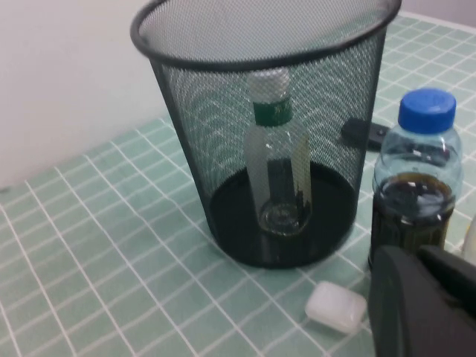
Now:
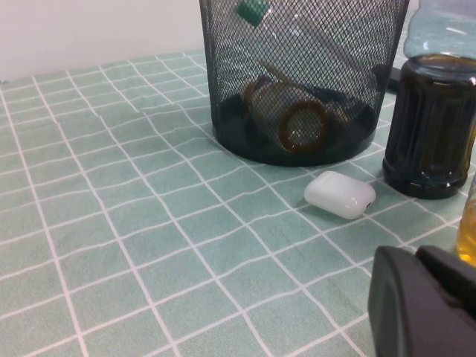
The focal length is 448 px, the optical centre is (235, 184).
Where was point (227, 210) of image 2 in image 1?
[241, 337]
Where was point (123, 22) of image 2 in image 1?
[100, 107]
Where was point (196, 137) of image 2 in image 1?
[197, 245]
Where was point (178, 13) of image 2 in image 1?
[150, 82]
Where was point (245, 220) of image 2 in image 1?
[258, 348]
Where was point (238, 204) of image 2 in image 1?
[249, 327]
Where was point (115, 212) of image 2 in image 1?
[145, 356]
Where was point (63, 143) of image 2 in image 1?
[78, 270]
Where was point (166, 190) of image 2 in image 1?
[183, 318]
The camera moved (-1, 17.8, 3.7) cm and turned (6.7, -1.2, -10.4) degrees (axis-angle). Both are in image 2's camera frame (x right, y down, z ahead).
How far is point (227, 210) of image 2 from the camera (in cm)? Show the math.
In image 1: (241, 337)
Lens distortion: small
Corrected for the turn = (241, 337) rotated by (-6.7, 1.2, 10.4) degrees = (217, 397)
Parallax in y = 397 - 210 = 187 px
Pixels from centre = 397 - 184 = 213 px
Depth = (focal length × move down - pixels from centre × move ahead) / parallax = (448 × 17.8 - 213 × 3.7) / 187 = (7974.4 - 788.1) / 187 = 7186.3 / 187 = 38.4 cm
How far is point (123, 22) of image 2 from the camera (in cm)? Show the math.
In image 1: (100, 107)
Lens distortion: small
Corrected for the turn = (100, 107) rotated by (-6.7, 1.2, 10.4) degrees = (123, 138)
Parallax in y = 138 - 22 = 116 px
Pixels from centre = 138 - 184 = -46 px
Depth = (focal length × move down - pixels from centre × move ahead) / parallax = (448 × 17.8 - (-46) × 3.7) / 116 = (7974.4 - (-170.2)) / 116 = 8144.6 / 116 = 70.2 cm
